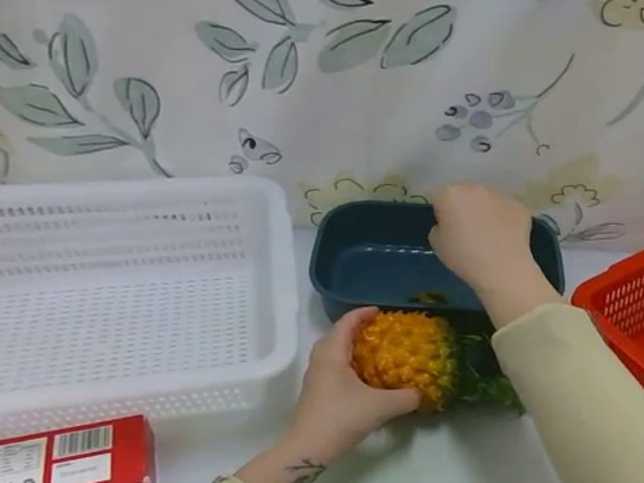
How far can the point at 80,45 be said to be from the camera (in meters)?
0.625

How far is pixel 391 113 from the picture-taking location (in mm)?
599

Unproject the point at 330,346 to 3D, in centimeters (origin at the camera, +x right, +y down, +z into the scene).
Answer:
(0.6, 8.9, 49.4)

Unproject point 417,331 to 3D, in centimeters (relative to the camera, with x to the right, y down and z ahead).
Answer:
(7.5, 8.1, 50.8)

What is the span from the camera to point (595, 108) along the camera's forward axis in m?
0.558

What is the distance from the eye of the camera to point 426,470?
19.71 inches

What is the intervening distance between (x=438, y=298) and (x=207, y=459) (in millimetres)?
252

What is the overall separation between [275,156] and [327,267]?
13.7 centimetres

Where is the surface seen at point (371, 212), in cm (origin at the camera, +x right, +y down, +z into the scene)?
(5.6, -3.6, 72.7)

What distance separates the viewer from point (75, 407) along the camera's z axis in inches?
20.94

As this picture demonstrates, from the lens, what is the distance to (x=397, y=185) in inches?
26.54

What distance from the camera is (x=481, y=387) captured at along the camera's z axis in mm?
502

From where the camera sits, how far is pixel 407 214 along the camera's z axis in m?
0.713

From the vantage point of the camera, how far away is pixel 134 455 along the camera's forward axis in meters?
0.509
